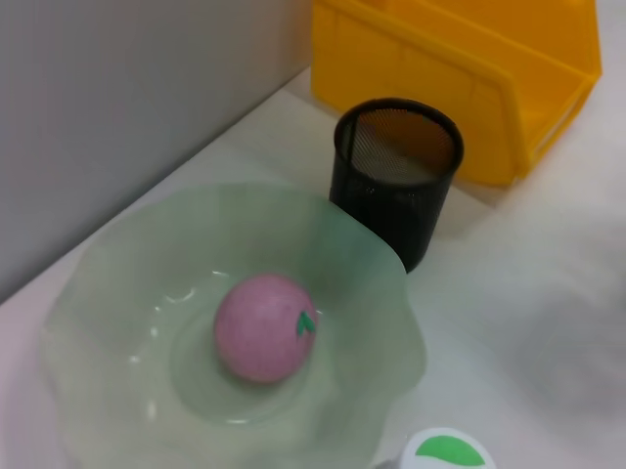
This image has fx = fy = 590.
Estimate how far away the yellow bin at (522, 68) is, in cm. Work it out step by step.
True size: about 23.4 cm
Edge pixels: (314, 92), (589, 92)
Apparent size = 589 - 314 = 275 px
Distance = focal length * true size / apparent size = 590 * 23.4 / 275 = 50.2 cm
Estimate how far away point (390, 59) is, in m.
0.462
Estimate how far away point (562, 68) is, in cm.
50.8
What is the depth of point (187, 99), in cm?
46.8
